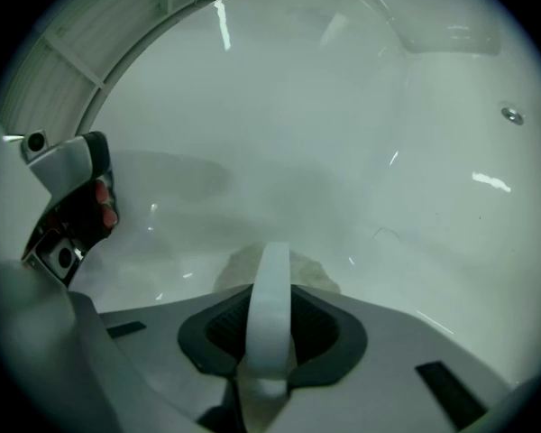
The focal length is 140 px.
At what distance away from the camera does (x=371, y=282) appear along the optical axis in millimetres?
181

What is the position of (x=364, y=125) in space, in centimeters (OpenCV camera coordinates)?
(20.2, -19.9, 22.8)

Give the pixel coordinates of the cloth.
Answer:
(303,271)

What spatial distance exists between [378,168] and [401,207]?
9.5cm

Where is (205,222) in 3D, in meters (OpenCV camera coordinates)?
(-0.101, 0.009, 0.200)

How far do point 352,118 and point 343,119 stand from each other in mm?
28

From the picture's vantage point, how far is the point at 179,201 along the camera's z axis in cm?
19.4

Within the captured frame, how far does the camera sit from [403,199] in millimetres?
192

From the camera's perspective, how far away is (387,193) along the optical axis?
0.215 metres

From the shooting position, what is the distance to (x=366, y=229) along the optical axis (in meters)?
0.213

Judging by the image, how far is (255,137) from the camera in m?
0.195

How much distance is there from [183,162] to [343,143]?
0.286 m

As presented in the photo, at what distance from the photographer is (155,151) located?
0.616 feet

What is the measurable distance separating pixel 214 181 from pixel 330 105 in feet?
0.834

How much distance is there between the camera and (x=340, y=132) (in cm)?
21.9
